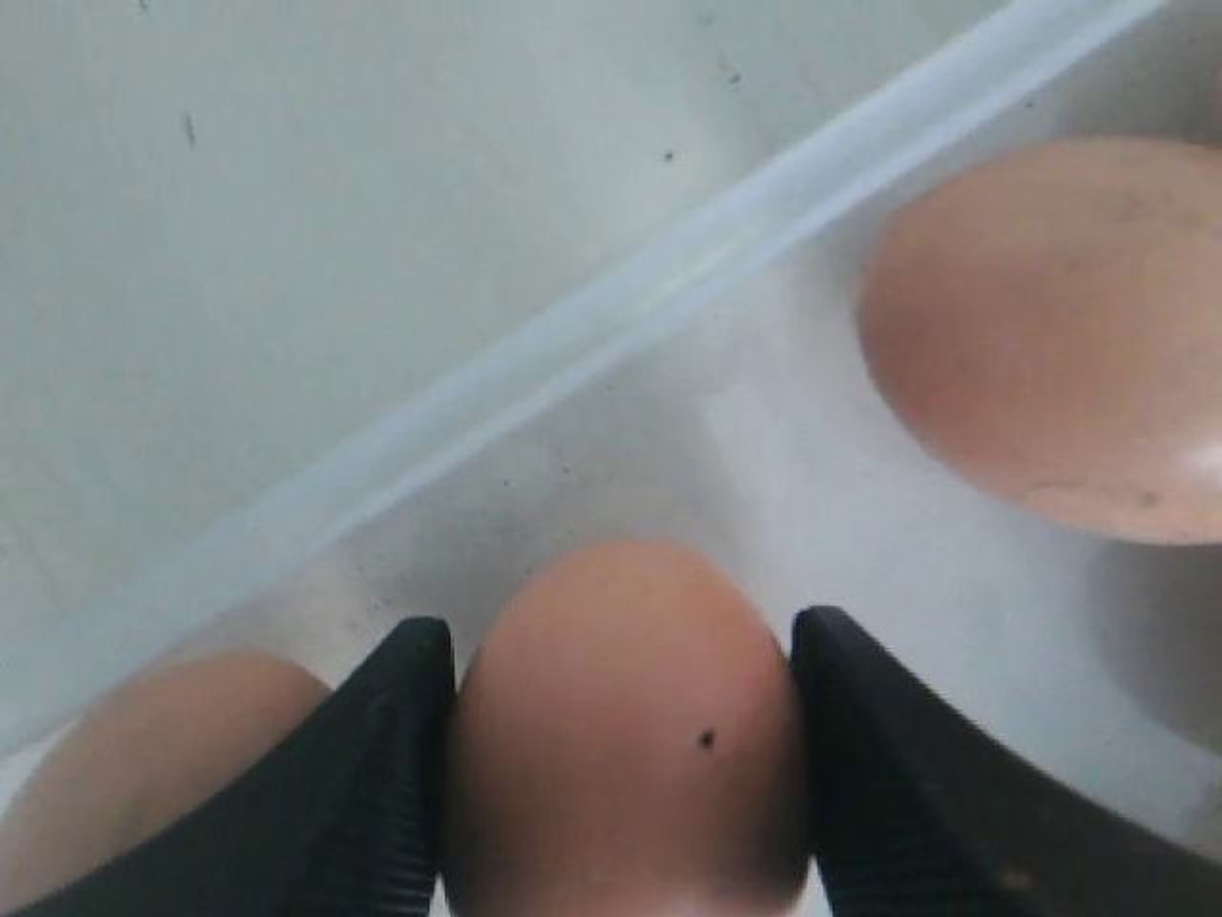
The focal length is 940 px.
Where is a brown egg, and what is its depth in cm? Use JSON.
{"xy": [1041, 306], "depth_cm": 9.4}
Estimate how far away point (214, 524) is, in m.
0.14
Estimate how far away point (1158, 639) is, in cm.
13.7
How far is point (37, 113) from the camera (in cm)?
13.2
